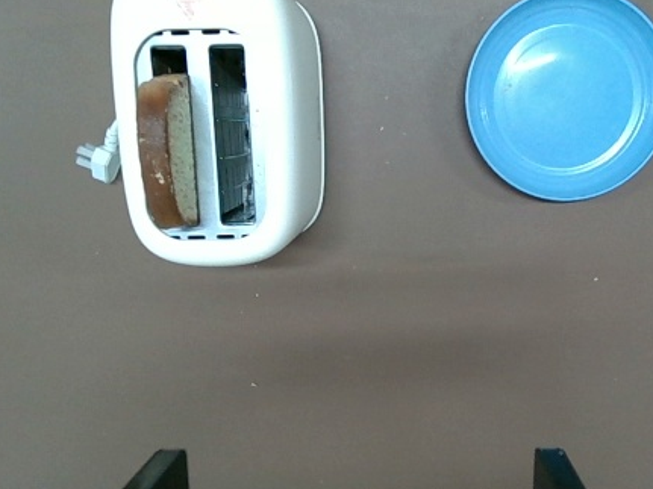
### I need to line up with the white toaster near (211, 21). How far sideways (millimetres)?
Left 121 mm

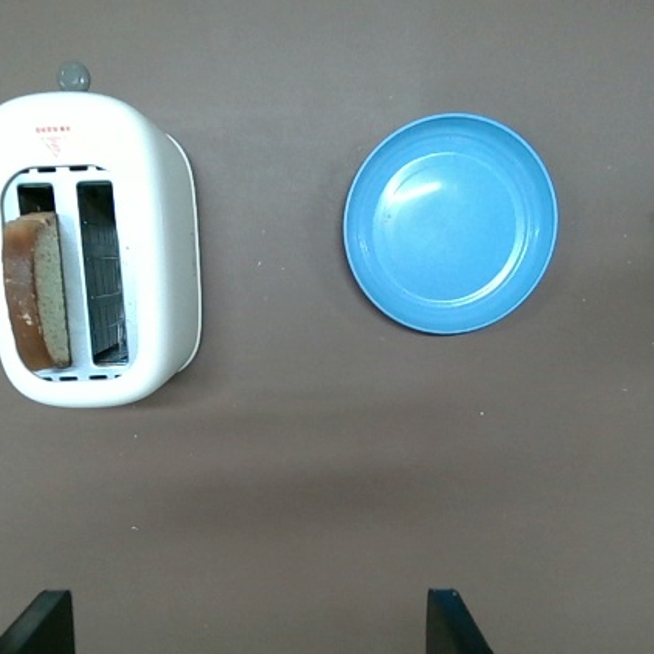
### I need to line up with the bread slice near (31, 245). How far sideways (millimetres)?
Left 151 mm

